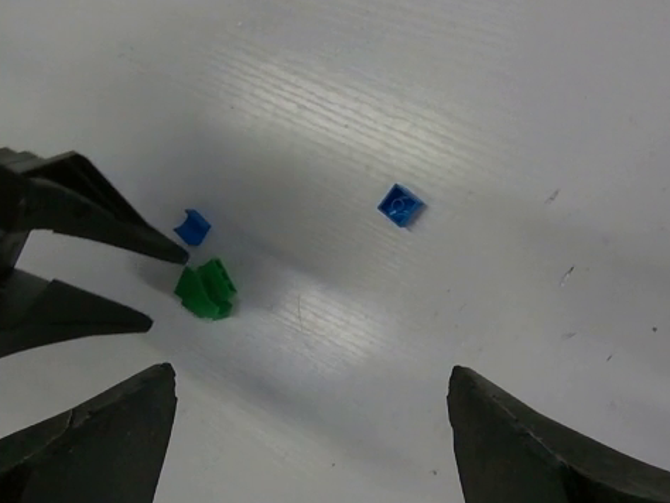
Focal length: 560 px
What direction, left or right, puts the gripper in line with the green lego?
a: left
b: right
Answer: a: left
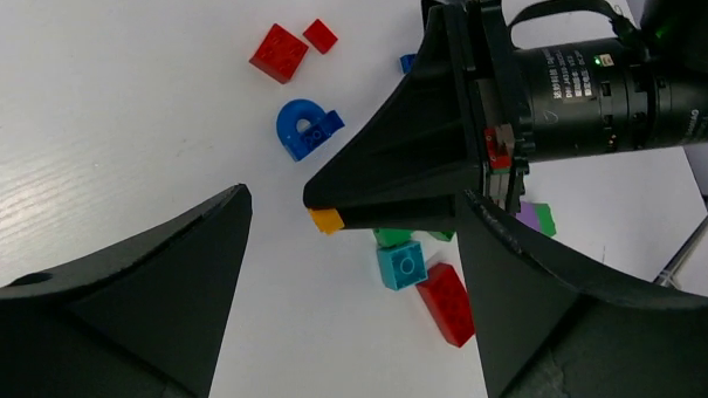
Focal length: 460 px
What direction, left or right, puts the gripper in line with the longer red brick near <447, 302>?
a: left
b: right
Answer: b: right
